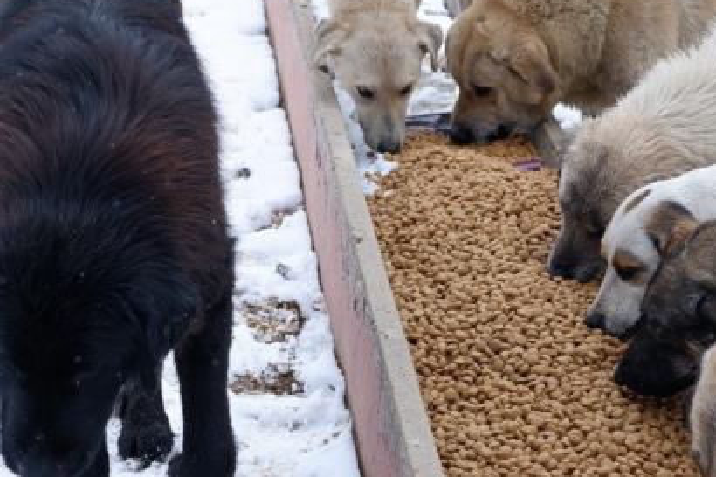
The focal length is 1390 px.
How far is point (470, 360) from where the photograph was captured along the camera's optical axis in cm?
519

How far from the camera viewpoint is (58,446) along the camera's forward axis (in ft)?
11.3

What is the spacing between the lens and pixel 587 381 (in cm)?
505

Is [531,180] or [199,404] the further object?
[531,180]

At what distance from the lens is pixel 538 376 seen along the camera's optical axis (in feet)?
16.7

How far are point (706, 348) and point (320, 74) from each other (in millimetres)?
2972

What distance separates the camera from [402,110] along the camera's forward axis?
7.29 meters

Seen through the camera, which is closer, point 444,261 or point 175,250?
point 175,250

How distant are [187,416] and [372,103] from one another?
3300 mm

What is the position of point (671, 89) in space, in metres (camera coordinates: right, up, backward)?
(1.38, 0.66, -6.07)

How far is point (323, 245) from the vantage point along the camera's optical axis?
5.81m

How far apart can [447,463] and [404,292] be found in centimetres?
113

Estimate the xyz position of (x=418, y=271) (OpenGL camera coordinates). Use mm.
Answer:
(255, -139, -5839)

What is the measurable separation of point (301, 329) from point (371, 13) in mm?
2544

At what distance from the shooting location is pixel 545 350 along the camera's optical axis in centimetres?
525

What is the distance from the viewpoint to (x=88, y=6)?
4.60 m

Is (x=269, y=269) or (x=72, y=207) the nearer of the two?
(x=72, y=207)

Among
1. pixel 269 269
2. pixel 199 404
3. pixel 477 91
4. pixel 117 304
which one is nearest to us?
pixel 117 304

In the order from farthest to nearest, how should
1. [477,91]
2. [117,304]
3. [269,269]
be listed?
[477,91] → [269,269] → [117,304]

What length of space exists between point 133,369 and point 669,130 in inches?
122

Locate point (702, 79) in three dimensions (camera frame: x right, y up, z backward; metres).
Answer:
(1.53, 0.70, -6.07)

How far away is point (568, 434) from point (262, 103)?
325 cm

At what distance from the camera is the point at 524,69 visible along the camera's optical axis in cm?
700
